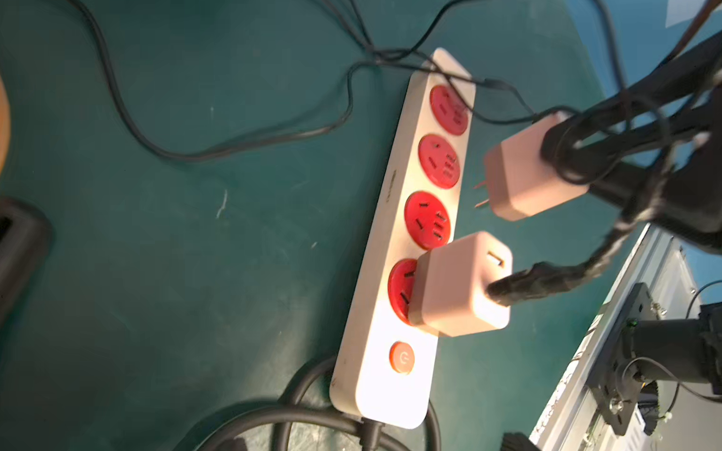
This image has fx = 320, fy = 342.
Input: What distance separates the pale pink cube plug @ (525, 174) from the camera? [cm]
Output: I'd say 16.7 centimeters.
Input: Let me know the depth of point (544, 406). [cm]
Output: That's 25.6 centimeters.
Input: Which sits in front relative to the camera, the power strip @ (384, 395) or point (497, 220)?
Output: Looks like the power strip @ (384, 395).
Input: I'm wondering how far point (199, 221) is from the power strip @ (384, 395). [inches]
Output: Looks like 4.8 inches.
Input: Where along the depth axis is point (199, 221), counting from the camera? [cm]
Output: Close to 15.9 centimeters.
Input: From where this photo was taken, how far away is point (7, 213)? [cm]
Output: Around 12.0 centimeters.
